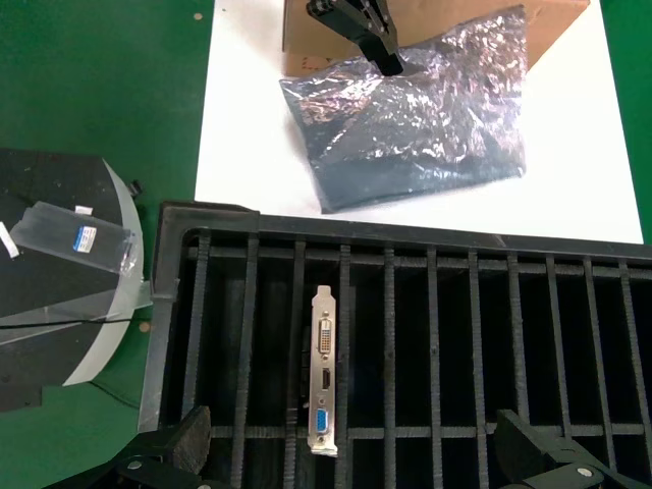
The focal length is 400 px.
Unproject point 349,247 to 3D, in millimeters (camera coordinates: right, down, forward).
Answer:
(19, 0, 344)

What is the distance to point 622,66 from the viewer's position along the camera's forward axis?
0.896 metres

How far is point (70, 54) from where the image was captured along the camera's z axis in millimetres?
1223

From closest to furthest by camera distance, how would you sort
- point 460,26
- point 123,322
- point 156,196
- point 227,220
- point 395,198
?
point 227,220 → point 460,26 → point 395,198 → point 123,322 → point 156,196

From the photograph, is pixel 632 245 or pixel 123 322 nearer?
pixel 632 245

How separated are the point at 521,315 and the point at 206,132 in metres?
0.397

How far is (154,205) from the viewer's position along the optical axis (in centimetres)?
116.7

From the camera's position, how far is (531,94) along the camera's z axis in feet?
1.864

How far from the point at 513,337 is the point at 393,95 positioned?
0.898 ft

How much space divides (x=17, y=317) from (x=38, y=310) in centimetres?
3.9

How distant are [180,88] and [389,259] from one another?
3.825ft

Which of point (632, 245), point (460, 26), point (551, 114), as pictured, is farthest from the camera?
point (551, 114)

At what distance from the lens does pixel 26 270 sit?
831 millimetres

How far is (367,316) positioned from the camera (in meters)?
0.435

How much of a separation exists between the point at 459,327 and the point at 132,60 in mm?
1329

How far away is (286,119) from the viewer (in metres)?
0.502

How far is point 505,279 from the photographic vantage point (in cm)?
36.8

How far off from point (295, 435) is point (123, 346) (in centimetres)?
93.6

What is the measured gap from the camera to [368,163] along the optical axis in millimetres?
462

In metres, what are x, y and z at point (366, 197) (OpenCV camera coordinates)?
(0.046, -0.060, 0.483)

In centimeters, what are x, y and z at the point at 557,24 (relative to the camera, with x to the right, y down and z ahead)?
(24.8, -24.0, 42.7)

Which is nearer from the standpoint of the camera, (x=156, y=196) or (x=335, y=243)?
(x=335, y=243)

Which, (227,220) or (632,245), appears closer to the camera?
(227,220)
